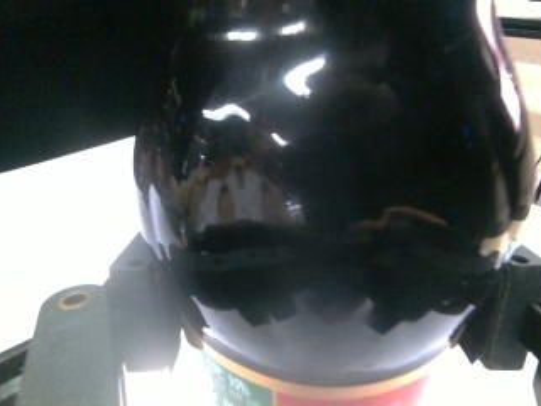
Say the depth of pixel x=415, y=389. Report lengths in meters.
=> 0.081
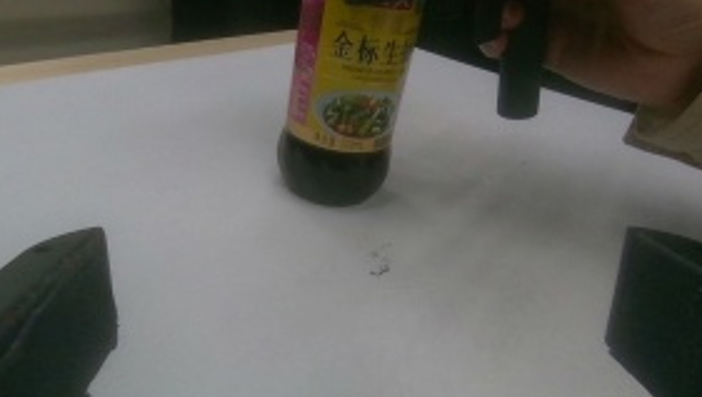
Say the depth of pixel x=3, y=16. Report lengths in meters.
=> 1.350
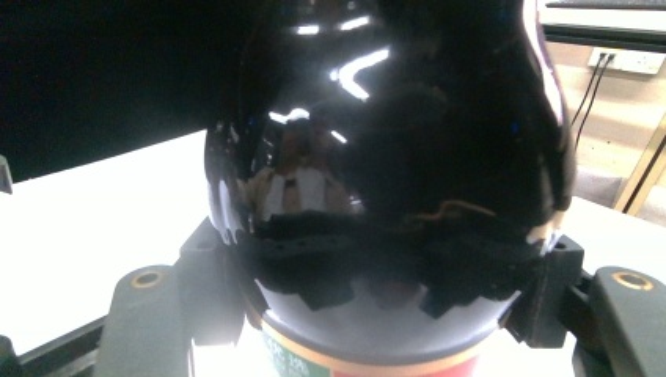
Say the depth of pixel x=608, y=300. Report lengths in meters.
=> 0.061
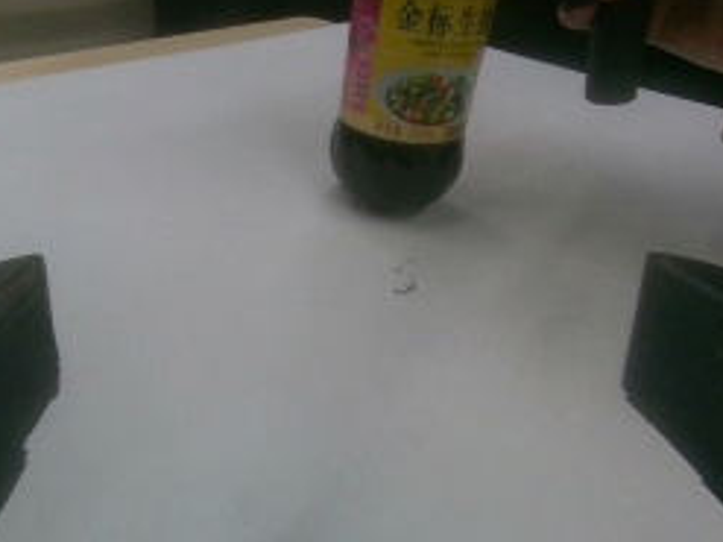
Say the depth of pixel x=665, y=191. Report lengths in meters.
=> 0.410
